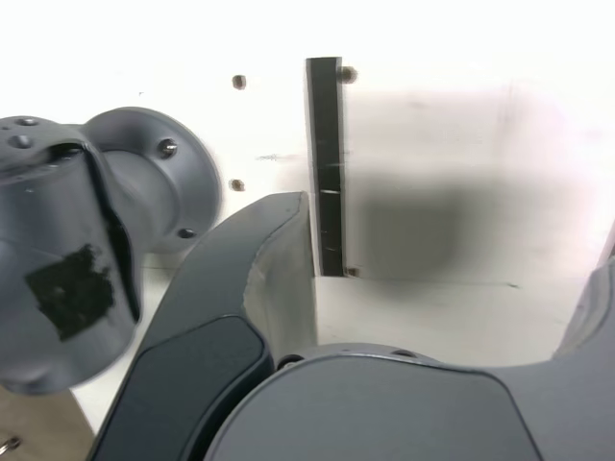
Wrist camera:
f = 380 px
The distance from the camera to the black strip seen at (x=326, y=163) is twenty-four centimetres.
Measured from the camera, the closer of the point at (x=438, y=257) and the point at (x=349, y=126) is the point at (x=349, y=126).
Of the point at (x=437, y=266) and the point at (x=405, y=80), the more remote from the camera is the point at (x=437, y=266).
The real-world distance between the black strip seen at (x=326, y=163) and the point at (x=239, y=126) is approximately six centimetres.
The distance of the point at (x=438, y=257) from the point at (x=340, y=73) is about fourteen centimetres.
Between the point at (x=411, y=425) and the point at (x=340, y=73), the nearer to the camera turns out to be the point at (x=411, y=425).
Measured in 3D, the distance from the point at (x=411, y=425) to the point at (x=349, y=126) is twenty centimetres.
